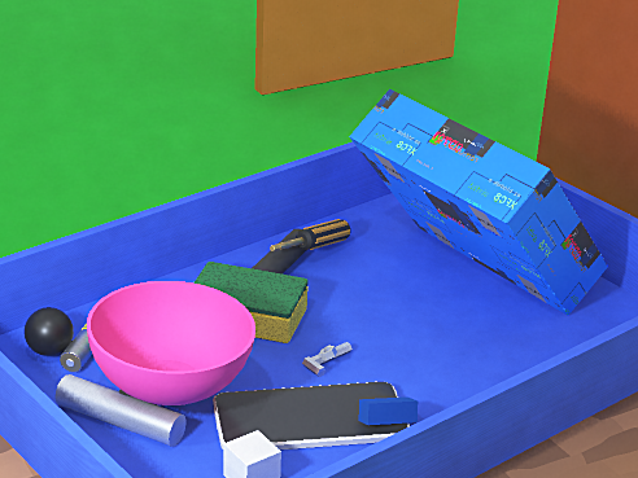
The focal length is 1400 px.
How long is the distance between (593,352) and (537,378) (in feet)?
0.22

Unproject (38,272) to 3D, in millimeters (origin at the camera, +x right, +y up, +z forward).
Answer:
(-251, -30, 1241)

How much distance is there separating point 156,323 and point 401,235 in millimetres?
342

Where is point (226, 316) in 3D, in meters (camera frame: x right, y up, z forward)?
(-0.078, -0.065, 1.170)

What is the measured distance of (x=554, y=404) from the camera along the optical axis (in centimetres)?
113.8

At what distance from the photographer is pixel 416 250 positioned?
1.41 meters

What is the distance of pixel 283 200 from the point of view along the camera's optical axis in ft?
4.61

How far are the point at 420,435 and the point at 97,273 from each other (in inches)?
15.53

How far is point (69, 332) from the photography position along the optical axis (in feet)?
3.94

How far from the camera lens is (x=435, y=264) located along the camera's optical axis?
138.3 cm

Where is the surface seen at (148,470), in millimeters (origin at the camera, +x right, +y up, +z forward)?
(-134, -182, 1088)

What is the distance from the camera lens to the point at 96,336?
1.13 m

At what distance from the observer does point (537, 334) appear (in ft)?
4.21

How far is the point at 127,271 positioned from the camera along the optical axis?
4.298ft

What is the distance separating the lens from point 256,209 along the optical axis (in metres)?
1.39
